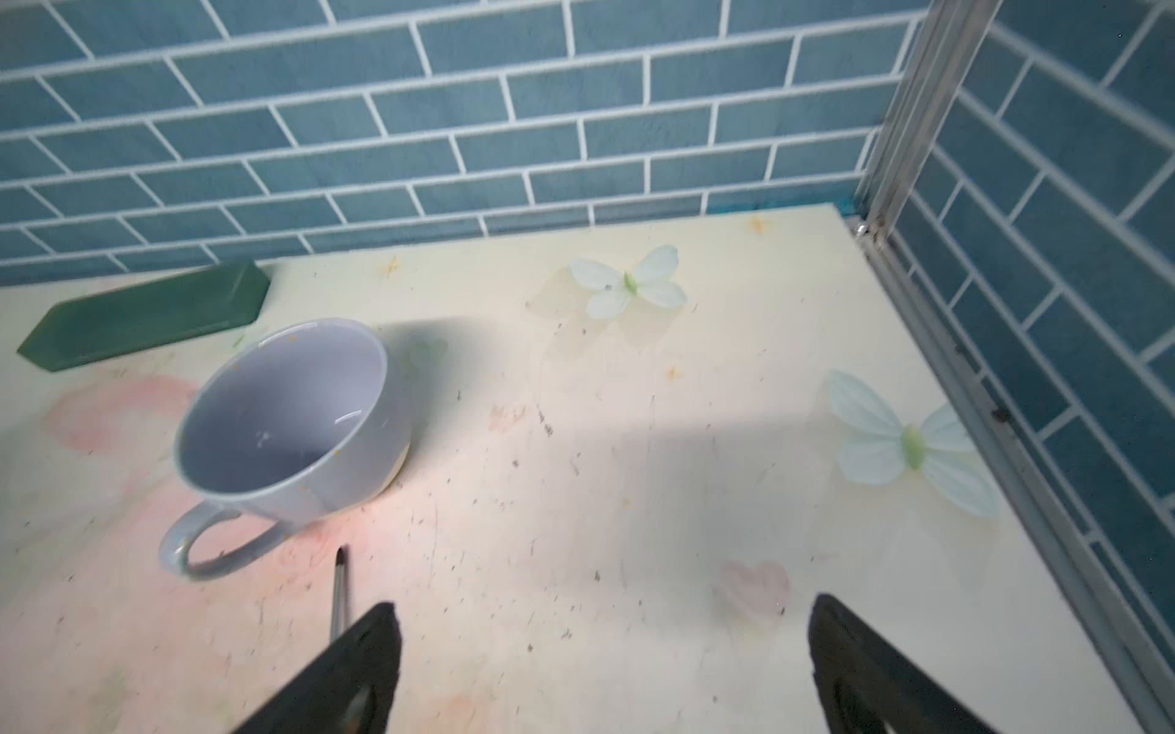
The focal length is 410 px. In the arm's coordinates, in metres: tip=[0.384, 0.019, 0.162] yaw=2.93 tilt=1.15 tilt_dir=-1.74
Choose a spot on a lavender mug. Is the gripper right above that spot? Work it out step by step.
Lavender mug: pixel (295, 426)
Where the gripper would land: (624, 683)
Error right in the picture ≈ -0.219 m
Error up in the picture ≈ 0.140 m
Picture right, in the arm's axes = (cos(yaw), sin(yaw)) = (cos(2.93), sin(2.93)) = (-0.978, 0.210)
Picture up, in the arm's axes = (-sin(yaw), cos(yaw)) = (-0.210, -0.978)
Move = error right · picture right + error up · picture up = -0.219 · (-0.978, 0.210) + 0.140 · (-0.210, -0.978) = (0.185, -0.183) m
Target = tip + move = (0.384, 0.019) + (0.185, -0.183) = (0.569, -0.164) m
Distance to move = √(0.185² + (-0.183)²) = 0.260 m
Lined up (within 0.02 m)? 0.260 ≥ 0.02, so no
